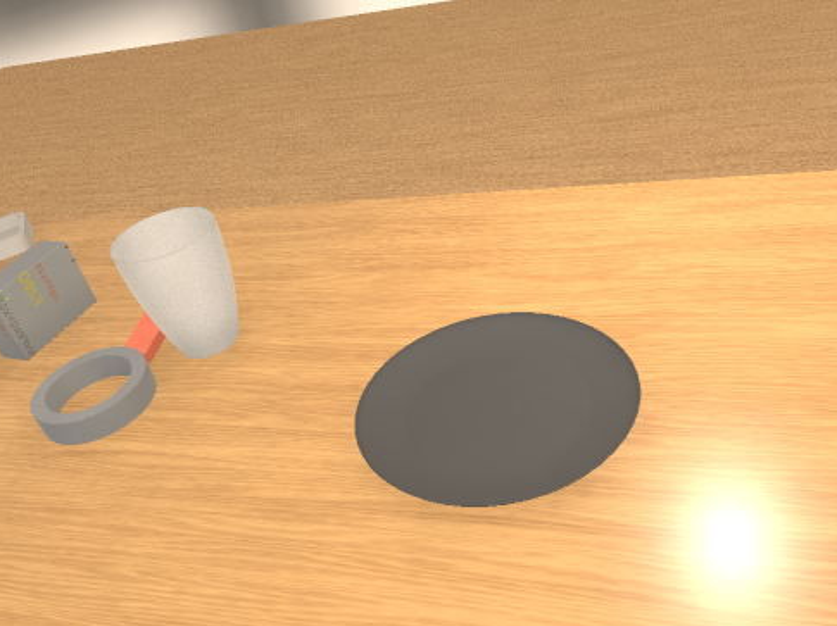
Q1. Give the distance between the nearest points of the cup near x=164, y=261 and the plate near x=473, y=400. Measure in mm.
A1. 163

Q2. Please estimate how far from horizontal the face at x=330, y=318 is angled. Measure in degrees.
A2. 0

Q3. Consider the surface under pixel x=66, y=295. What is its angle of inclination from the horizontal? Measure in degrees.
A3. 90

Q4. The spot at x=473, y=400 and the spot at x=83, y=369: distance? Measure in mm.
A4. 363

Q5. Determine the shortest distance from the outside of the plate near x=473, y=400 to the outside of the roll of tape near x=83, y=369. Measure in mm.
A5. 200

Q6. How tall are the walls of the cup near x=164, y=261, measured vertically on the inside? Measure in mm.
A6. 111

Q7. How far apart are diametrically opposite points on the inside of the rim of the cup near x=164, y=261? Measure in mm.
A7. 88

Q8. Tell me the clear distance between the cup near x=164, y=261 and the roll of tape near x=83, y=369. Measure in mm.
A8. 25

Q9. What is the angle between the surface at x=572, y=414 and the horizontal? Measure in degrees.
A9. 0

